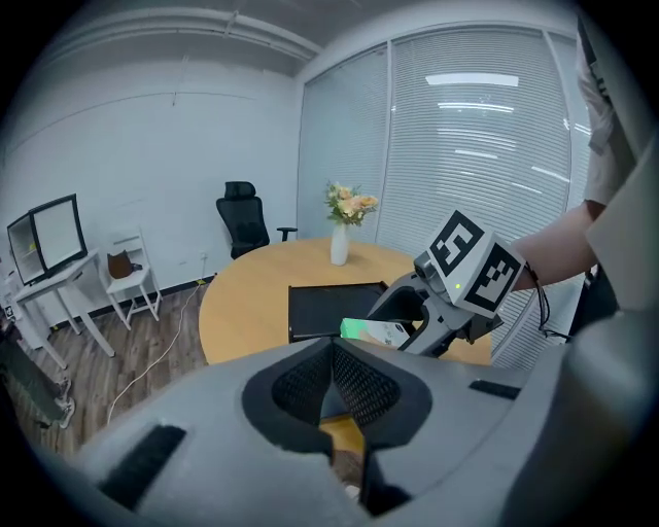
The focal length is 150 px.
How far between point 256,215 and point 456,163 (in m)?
1.796

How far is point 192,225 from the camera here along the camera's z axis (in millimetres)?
1347

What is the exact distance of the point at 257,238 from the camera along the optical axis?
159.8 centimetres

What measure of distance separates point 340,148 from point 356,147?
0.184 meters

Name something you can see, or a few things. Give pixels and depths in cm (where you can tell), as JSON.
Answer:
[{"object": "office chair", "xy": [238, 211], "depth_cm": 140.3}, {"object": "monitor", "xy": [46, 238]}]

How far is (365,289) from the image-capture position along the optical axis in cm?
37.6

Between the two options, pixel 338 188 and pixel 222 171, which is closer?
pixel 338 188

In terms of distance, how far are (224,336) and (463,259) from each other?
0.418m

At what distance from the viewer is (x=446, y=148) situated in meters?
0.653

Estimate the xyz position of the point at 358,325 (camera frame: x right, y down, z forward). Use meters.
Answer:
(0.041, 0.089, 0.207)

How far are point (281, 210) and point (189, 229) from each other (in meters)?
1.086

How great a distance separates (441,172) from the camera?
0.724 m

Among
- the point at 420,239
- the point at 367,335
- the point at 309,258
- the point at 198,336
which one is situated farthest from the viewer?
the point at 198,336

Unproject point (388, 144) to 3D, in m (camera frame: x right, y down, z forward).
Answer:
(0.407, -0.820, 0.886)

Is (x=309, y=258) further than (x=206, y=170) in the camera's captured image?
No

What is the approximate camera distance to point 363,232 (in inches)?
48.53

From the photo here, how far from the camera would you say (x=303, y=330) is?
246mm

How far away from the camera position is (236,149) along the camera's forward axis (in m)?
1.329
